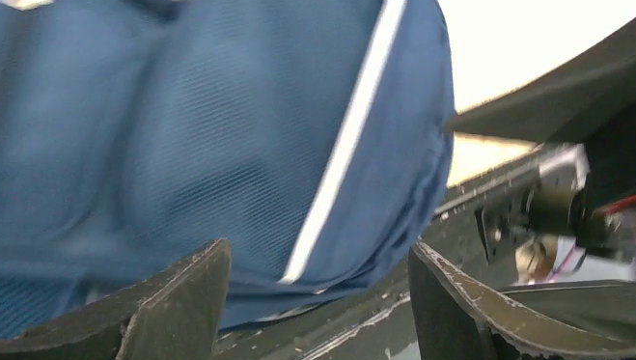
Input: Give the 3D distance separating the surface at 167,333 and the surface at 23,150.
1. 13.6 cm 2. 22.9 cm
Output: 1
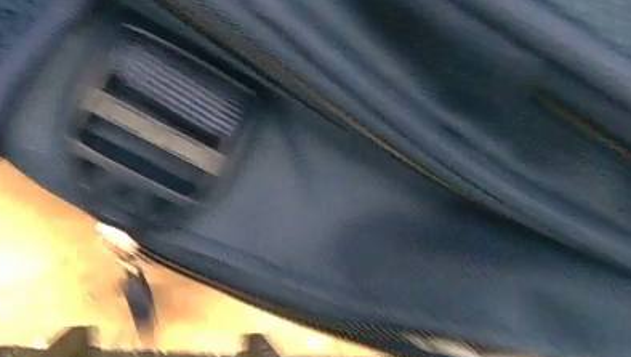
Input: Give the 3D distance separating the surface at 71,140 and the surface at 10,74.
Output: 1.7 cm.
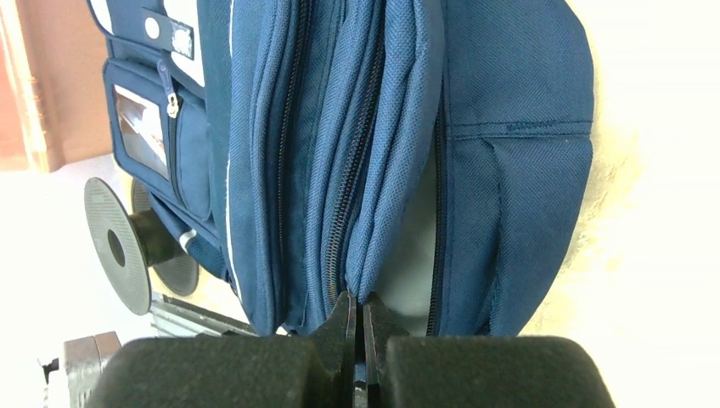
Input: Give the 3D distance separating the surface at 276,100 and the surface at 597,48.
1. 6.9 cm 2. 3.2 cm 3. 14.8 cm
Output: 3
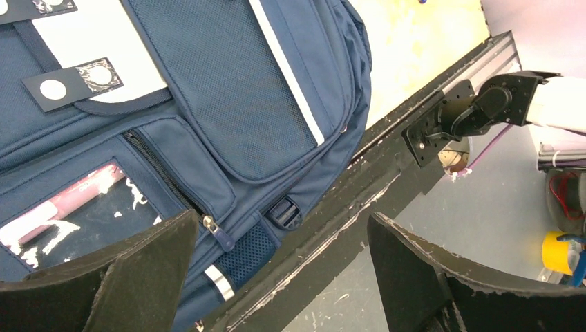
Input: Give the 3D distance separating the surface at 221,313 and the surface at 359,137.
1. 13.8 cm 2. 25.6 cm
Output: 2
